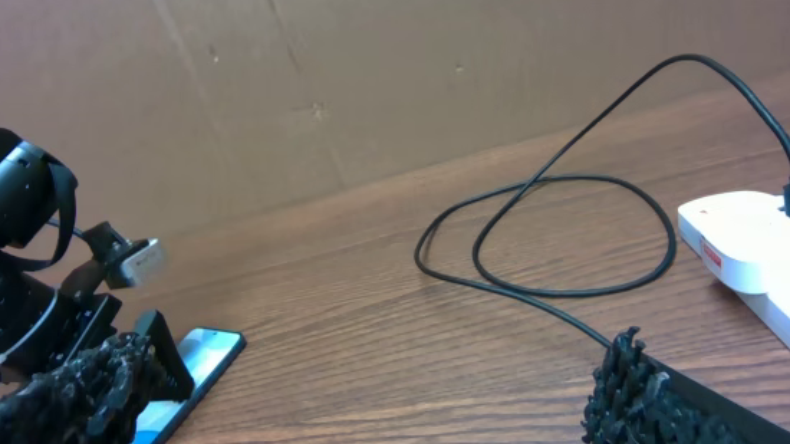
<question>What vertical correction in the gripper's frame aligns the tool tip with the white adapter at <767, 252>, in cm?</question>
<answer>Down 6 centimetres</answer>
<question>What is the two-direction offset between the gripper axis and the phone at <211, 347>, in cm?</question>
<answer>Left 15 centimetres, down 23 centimetres</answer>
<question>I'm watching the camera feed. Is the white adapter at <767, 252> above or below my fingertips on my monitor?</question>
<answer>Above</answer>
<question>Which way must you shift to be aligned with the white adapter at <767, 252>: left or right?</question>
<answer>Right</answer>
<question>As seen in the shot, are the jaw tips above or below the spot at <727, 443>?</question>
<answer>Above</answer>
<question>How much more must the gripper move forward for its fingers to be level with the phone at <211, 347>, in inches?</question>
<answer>About 10 inches</answer>
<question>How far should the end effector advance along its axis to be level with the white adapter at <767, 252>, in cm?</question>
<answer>About 15 centimetres</answer>
